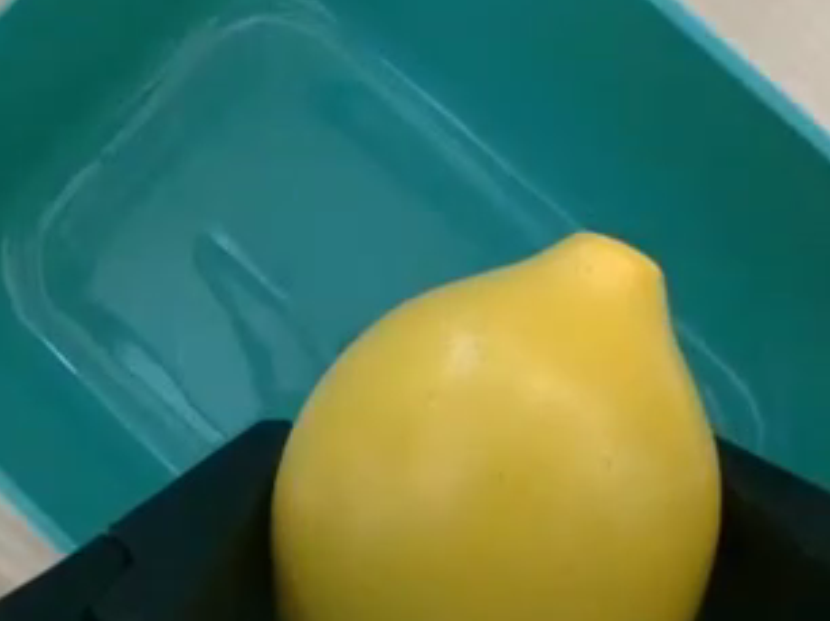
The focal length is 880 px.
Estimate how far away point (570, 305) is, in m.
0.073
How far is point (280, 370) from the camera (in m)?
0.155
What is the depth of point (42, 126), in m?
0.144
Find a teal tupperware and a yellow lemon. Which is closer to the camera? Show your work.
Teal tupperware: pixel (337, 77), depth ≈ 15.9 cm
Yellow lemon: pixel (500, 486), depth ≈ 6.6 cm
Comparison: 6.6 < 15.9
Closer to the camera: yellow lemon
